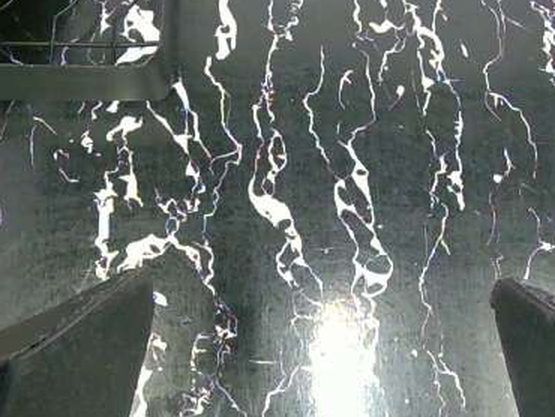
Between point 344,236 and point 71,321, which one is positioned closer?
point 71,321

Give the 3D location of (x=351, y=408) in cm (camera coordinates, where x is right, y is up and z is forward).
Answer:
(4.6, -12.3, 35.5)

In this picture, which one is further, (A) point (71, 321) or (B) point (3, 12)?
(B) point (3, 12)

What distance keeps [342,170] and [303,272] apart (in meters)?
0.072

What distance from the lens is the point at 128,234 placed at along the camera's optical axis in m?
0.361

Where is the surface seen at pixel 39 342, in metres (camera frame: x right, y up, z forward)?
(-0.037, -0.021, 0.095)

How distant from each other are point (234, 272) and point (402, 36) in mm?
200

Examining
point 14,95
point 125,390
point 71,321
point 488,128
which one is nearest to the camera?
point 71,321

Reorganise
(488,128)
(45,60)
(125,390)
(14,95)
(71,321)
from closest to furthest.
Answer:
(71,321) < (125,390) < (14,95) < (45,60) < (488,128)

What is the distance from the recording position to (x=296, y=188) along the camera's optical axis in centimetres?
37.7

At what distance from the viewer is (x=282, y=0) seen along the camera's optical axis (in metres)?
0.400

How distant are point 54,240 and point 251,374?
140 mm

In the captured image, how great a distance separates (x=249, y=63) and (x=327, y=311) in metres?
0.169

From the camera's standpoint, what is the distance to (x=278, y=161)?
379 mm

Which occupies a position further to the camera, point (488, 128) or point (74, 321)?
point (488, 128)

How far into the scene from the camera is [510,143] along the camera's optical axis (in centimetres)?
39.8

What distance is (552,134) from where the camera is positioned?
40.3cm

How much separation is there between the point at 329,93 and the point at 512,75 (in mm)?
137

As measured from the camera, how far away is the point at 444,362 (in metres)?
0.366

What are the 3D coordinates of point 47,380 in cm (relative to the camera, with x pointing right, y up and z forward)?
(-3.5, -2.6, 9.3)

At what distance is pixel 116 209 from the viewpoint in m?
0.363

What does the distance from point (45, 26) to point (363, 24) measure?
0.206 metres

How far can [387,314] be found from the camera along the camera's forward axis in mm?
368
